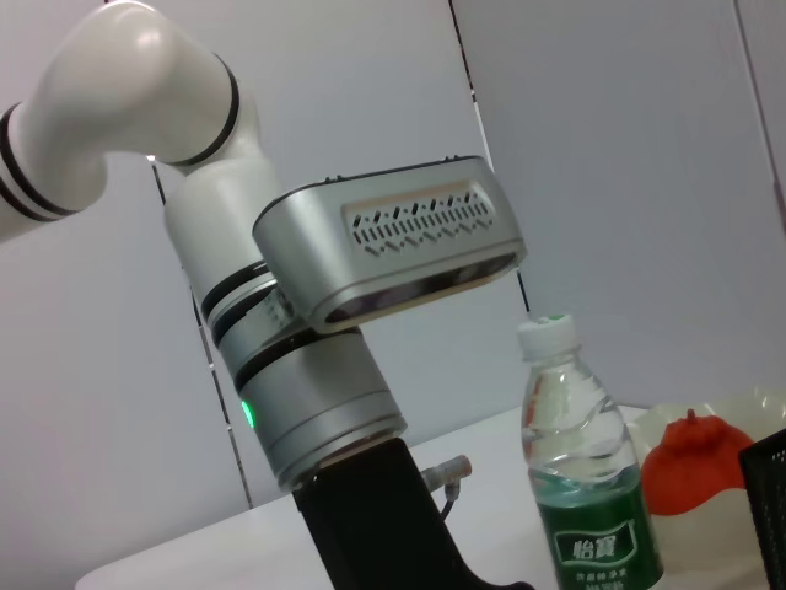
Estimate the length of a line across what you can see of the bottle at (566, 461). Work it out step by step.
True size ≈ 5.8 cm
Opposite edges: (529, 470), (633, 446)
Apparent size = √((633 − 529)² + (470 − 446)²) = 107 px
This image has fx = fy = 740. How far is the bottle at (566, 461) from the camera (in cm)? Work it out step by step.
Depth = focal length × true size ÷ apparent size = 740 × 5.8 ÷ 107 = 40.1 cm
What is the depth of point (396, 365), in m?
0.923
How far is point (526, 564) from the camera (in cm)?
53.1
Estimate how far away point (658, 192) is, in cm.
71.6
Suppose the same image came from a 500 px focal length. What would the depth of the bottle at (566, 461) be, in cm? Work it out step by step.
Depth = focal length × true size ÷ apparent size = 500 × 5.8 ÷ 107 = 27.1 cm
